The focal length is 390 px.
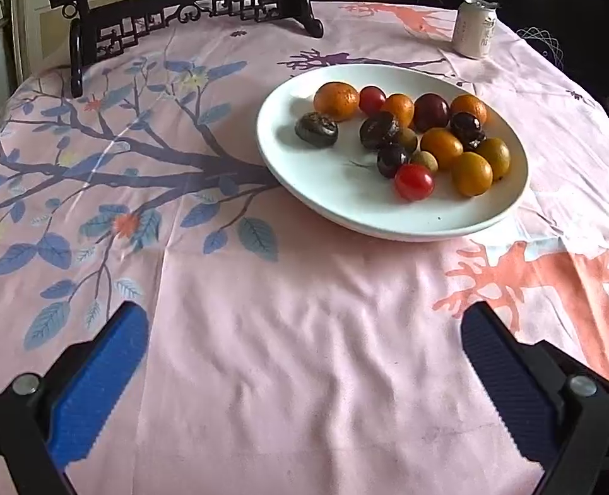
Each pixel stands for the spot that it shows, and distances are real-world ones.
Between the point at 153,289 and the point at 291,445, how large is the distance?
14.2 cm

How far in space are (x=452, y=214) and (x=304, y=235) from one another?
124mm

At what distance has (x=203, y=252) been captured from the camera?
282mm

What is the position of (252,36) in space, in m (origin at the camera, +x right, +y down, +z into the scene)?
(-0.082, -0.323, 0.531)

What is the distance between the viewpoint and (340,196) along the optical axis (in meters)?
0.314

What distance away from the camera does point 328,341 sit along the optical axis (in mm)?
245

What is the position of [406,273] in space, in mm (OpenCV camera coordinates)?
(74, 20, 279)

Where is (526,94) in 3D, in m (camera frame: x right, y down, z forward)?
(0.311, -0.202, 0.446)

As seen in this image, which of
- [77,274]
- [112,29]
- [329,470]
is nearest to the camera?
[329,470]

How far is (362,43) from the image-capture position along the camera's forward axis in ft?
1.739

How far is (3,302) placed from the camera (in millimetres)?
240

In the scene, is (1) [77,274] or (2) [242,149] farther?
(2) [242,149]

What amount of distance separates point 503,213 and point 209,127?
0.292 m

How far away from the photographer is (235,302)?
26.0cm

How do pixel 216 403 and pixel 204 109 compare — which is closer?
pixel 216 403

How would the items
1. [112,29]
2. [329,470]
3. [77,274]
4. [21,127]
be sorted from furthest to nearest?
1. [112,29]
2. [21,127]
3. [77,274]
4. [329,470]

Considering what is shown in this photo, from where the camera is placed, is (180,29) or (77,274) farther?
(180,29)

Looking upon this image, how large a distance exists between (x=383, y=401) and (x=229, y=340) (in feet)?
0.338

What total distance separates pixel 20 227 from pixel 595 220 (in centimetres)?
55.5

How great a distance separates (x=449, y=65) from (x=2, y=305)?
599 mm

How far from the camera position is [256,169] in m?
0.339

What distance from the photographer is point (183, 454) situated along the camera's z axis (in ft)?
0.636

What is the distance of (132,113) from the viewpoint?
401 millimetres
